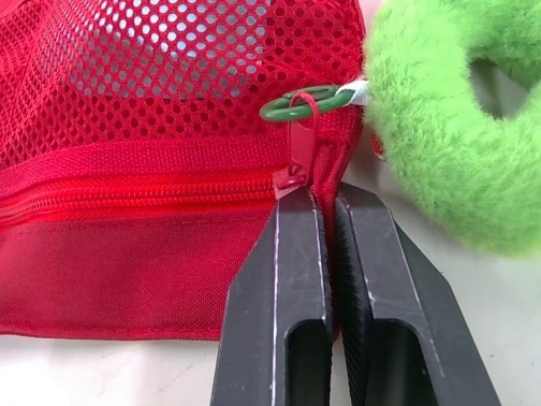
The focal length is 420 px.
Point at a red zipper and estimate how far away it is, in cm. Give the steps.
Pixel: (119, 196)
Endpoints: (101, 177), (104, 217)
Size in the image = √((104 − 101)² + (217 − 177)²) = 40 px
Actual size ≈ 1.1 cm
Depth = focal length × actual size / size in the image = 420 × 1.1 / 40 = 11.6 cm
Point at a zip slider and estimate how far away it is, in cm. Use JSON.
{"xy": [303, 131], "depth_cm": 9.4}
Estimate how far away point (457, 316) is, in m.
0.060
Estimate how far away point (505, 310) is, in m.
0.083
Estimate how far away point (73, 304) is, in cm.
10.9
